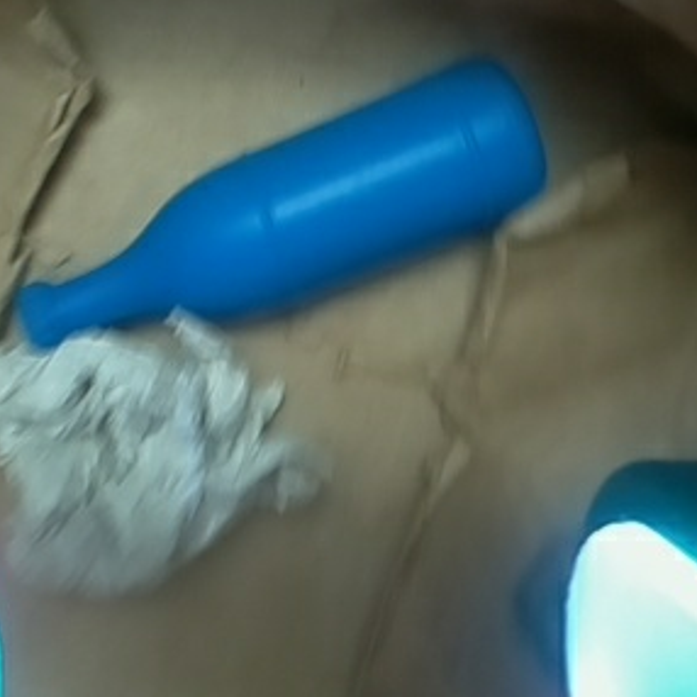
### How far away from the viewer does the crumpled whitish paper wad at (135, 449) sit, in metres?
0.153 m, roughly.

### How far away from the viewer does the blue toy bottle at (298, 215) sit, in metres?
0.158 m, roughly.

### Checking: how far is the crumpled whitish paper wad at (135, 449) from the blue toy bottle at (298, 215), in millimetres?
The distance is about 55 mm.

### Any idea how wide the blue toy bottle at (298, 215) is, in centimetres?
Something like 3.3 cm.

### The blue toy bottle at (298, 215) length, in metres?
Around 0.110 m long.

